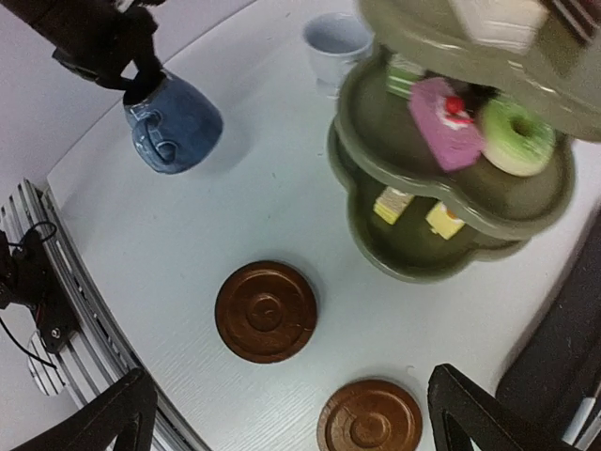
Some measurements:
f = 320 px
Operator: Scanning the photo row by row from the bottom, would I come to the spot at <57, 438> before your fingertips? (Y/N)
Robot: Y
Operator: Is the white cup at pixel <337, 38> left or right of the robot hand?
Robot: Right
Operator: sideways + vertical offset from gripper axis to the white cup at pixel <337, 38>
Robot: Right: 6.1 cm; up: 14.3 cm
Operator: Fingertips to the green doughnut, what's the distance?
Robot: 22.1 cm
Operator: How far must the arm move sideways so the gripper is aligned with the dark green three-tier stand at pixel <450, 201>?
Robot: Right: 11.3 cm
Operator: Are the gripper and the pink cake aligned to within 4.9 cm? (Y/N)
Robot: N
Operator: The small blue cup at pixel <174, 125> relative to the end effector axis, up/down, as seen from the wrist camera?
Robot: Up: 5.0 cm
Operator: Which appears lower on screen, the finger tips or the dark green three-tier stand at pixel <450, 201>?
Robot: The finger tips
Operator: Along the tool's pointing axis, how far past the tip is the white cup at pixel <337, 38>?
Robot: 37.5 cm
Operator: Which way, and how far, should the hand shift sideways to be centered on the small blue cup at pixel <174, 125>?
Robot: Left: 10.6 cm
